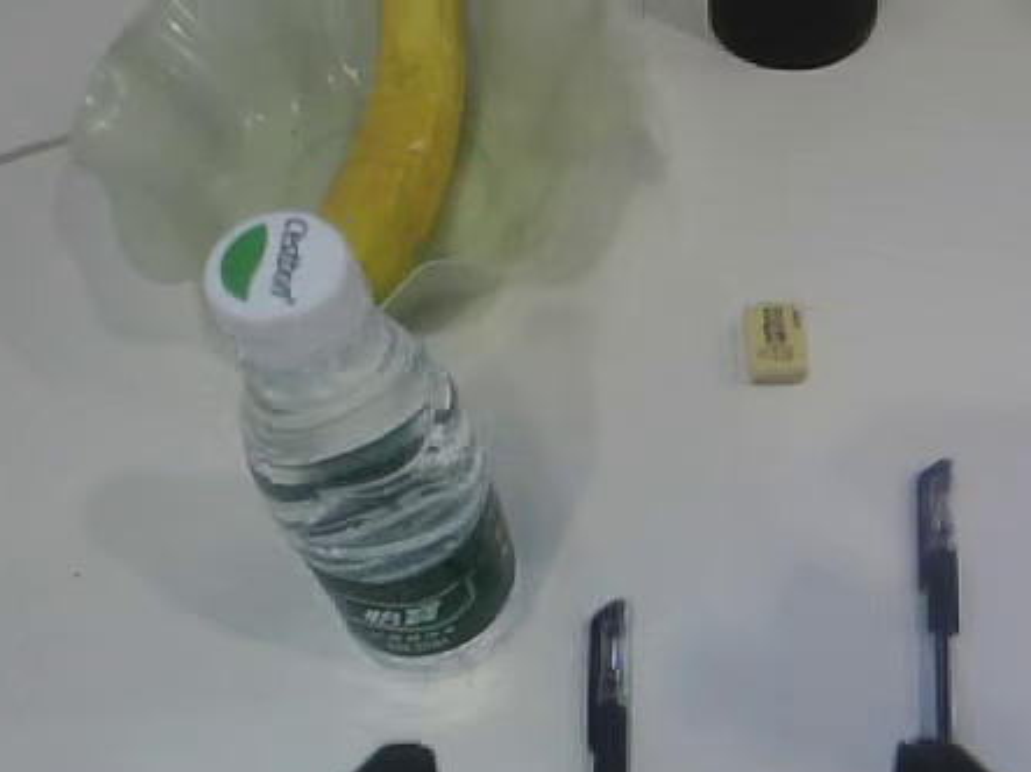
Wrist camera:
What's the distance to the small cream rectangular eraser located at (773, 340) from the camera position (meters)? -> The depth is 0.442 meters.
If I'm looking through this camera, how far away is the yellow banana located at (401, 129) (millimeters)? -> I'd estimate 464 millimeters.
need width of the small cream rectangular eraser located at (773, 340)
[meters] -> Roughly 0.024 meters.
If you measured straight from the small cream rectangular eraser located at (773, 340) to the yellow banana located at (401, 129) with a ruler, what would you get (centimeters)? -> Close to 17.4 centimeters.
